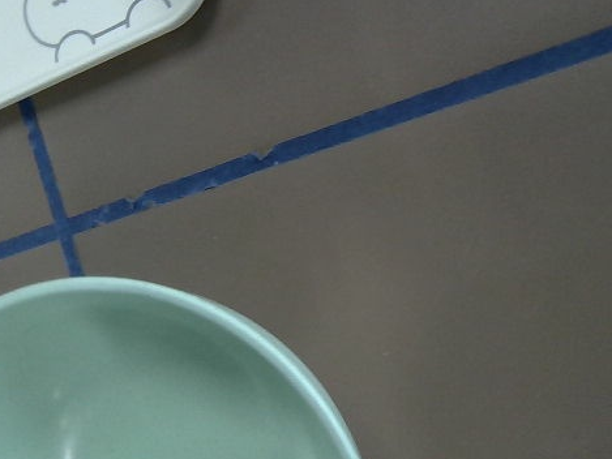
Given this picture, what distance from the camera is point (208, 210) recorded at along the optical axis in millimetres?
312

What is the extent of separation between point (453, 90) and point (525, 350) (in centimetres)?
11.8

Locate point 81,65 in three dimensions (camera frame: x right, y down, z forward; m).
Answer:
(-0.119, -0.087, 0.320)

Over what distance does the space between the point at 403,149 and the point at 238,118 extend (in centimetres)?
8.5

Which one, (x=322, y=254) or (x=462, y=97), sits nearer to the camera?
(x=462, y=97)

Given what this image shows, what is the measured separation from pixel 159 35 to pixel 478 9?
0.155 meters

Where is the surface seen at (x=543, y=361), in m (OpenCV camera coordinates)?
(0.103, 0.057, 0.260)

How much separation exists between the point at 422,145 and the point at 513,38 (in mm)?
58

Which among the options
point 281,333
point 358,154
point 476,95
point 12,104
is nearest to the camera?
point 476,95

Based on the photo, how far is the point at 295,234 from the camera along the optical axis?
0.296 metres

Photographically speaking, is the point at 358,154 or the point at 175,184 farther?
the point at 175,184

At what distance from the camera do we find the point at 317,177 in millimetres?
288

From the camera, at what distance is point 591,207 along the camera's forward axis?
0.246 m

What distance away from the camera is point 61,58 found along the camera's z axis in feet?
1.089

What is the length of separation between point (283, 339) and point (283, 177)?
0.265 ft

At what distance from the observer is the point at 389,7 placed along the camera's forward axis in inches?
10.51

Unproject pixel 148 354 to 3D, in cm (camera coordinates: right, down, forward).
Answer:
(-4.9, 3.8, 18.8)

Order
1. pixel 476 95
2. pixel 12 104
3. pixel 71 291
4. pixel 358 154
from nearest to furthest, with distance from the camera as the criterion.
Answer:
pixel 71 291
pixel 476 95
pixel 358 154
pixel 12 104

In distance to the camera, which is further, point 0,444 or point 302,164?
point 302,164

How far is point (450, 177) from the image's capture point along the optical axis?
10.45 inches

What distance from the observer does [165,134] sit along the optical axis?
317 millimetres

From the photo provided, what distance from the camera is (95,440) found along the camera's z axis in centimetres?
19.4

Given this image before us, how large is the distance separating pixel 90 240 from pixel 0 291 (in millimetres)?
77
